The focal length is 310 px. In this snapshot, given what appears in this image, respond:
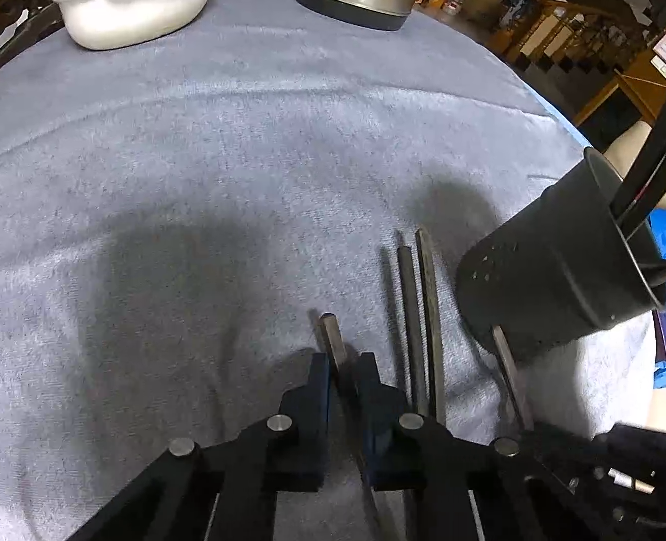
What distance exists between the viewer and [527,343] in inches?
5.13

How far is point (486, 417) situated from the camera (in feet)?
0.45

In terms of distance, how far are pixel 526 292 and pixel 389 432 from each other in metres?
0.09

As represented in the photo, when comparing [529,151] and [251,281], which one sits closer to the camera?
[251,281]

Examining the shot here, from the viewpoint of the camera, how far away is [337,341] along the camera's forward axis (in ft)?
0.42

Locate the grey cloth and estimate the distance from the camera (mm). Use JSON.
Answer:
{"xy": [185, 162], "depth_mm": 148}

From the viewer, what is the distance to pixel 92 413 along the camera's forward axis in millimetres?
89

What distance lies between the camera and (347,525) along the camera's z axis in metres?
0.10

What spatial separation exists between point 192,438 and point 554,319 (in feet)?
0.52

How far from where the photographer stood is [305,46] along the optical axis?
23.2 cm

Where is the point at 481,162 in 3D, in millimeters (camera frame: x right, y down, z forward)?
(122, -90, 227)

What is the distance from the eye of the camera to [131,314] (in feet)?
0.36

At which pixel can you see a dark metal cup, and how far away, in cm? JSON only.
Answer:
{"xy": [557, 264], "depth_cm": 9.9}

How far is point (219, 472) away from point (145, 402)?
6.1 cm

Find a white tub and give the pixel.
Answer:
(135, 4)

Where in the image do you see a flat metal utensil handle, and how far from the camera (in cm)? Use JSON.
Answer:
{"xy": [333, 337], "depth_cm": 12.8}

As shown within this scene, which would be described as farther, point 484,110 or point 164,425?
point 484,110

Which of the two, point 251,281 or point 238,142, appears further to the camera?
point 238,142

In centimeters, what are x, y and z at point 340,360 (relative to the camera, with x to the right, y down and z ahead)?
(0.3, 3.7, 12.5)

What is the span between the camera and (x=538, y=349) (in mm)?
132

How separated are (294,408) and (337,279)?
7.2 centimetres
